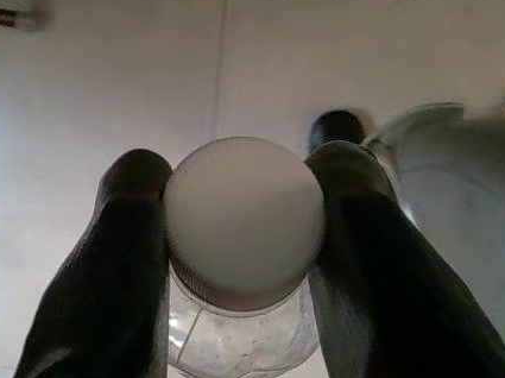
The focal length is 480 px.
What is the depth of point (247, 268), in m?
0.077
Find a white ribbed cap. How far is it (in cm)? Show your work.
Pixel: (242, 200)
Endpoints: (240, 138), (250, 309)
Size in the image = √((250 - 240)² + (309 - 138)²) = 171 px
Physical size ≈ 3.0 cm
Depth = focal length × physical size / size in the image = 480 × 3.0 / 171 = 8.4 cm
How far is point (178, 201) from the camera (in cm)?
8.2
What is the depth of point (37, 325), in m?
0.063
